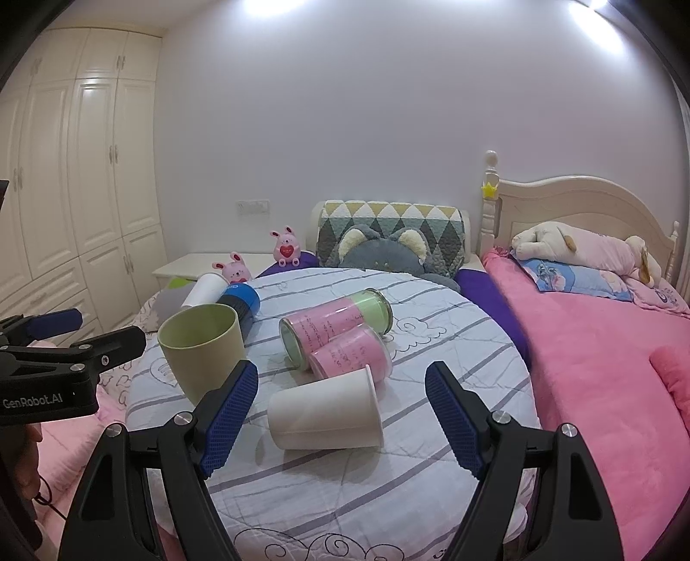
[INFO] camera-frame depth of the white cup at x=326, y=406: 18.4 cm.
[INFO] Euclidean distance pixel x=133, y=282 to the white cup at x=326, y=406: 206.5 cm.
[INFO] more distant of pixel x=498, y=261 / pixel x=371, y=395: Pixel x=498, y=261.
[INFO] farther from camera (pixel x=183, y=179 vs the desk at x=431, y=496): Pixel x=183, y=179.
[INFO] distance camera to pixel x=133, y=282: 154.8 cm.
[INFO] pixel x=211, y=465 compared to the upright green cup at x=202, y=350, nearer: Pixel x=211, y=465.
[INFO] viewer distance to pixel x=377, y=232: 106.7 cm.
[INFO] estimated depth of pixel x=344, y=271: 59.2 cm.
